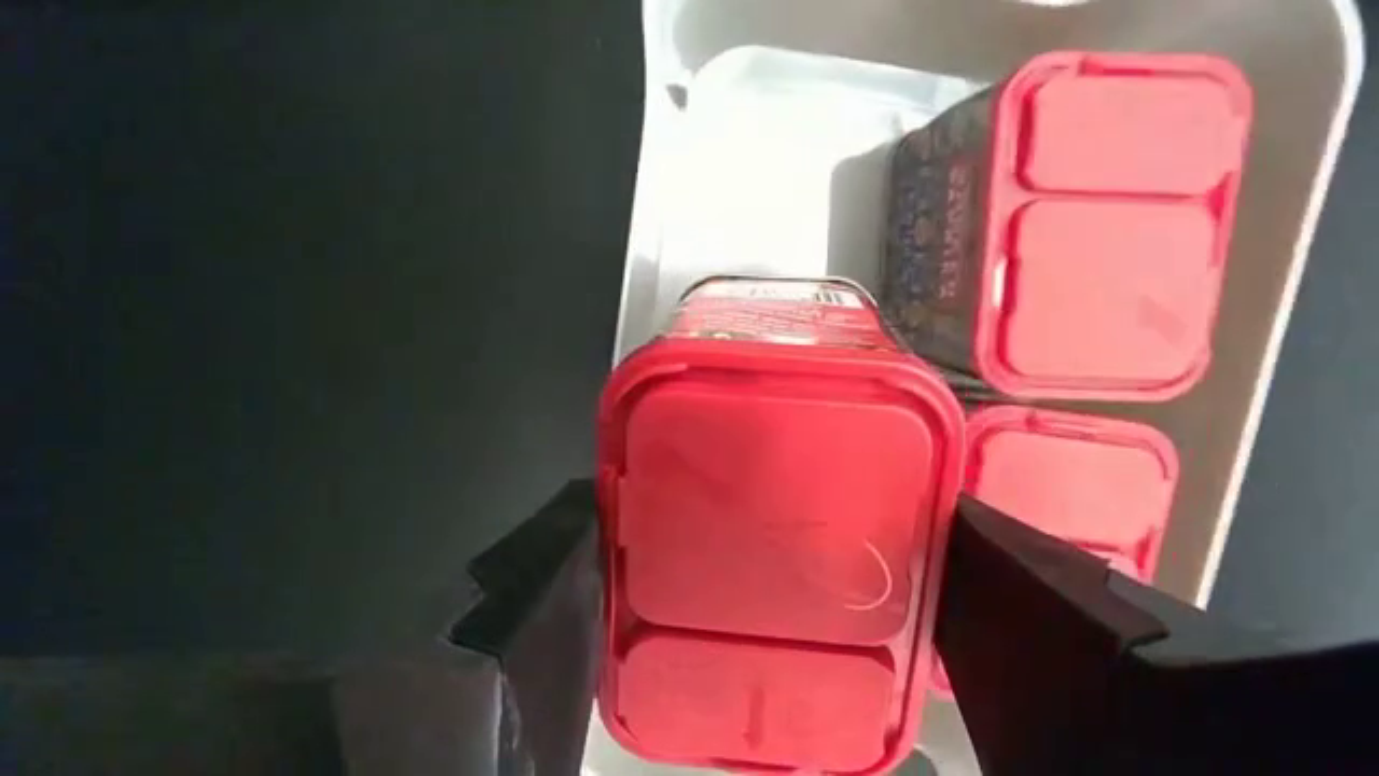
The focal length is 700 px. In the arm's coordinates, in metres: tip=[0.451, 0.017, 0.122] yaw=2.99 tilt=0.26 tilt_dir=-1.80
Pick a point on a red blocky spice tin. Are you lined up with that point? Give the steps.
Red blocky spice tin: at (1065, 184)
Spot straight below the gripper: (764, 510)
Error right in the image ≈ 0.064 m
Error up in the image ≈ 0.056 m
Image right, in the arm's axes = (cos(yaw), sin(yaw)) = (cos(2.99), sin(2.99)) = (-0.989, 0.151)
Image up, in the arm's axes = (-sin(yaw), cos(yaw)) = (-0.151, -0.989)
Move = error right × image right + error up × image up = 0.064 × (-0.989, 0.151) + 0.056 × (-0.151, -0.989) = (-0.072, -0.046) m
New position = tip + move = (0.451, 0.017) + (-0.072, -0.046) = (0.379, -0.029) m
Distance to move = √((-0.072)² + (-0.046)²) = 0.085 m
Lined up (within 0.02 m)? 0.085 ≥ 0.02, so no
